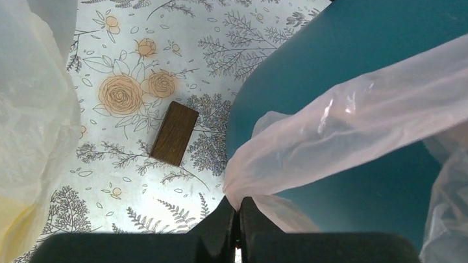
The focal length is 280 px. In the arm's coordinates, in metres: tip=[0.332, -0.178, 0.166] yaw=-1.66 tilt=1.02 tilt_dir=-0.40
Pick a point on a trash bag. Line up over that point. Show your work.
Trash bag: at (22, 103)
Going straight down, the gripper lands at: (238, 190)
Gap right in the image ≈ -0.093 m
Gap up in the image ≈ 0.035 m
Image right, in the arm's axes = (cos(yaw), sin(yaw)) = (cos(-1.66), sin(-1.66)) = (-0.089, -0.996)
Image up, in the arm's axes = (-sin(yaw), cos(yaw)) = (0.996, -0.089)
Move = gap right × image right + gap up × image up = -0.093 × (-0.089, -0.996) + 0.035 × (0.996, -0.089) = (0.043, 0.090) m
New position = tip + move = (0.332, -0.178) + (0.043, 0.090) = (0.375, -0.088) m
Distance to move = √(0.043² + 0.090²) = 0.100 m
Already lined up (within 0.02 m)? 0.100 ≥ 0.02, so no
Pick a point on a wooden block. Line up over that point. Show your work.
Wooden block: at (181, 116)
Going straight down, the gripper lands at: (238, 190)
Gap right in the image ≈ 0.002 m
Gap up in the image ≈ 0.066 m
Image right, in the arm's axes = (cos(yaw), sin(yaw)) = (cos(-1.66), sin(-1.66)) = (-0.089, -0.996)
Image up, in the arm's axes = (-sin(yaw), cos(yaw)) = (0.996, -0.089)
Move = gap right × image right + gap up × image up = 0.002 × (-0.089, -0.996) + 0.066 × (0.996, -0.089) = (0.066, -0.008) m
New position = tip + move = (0.332, -0.178) + (0.066, -0.008) = (0.398, -0.186) m
Distance to move = √(0.066² + (-0.008)²) = 0.066 m
Already lined up (within 0.02 m)? 0.066 ≥ 0.02, so no
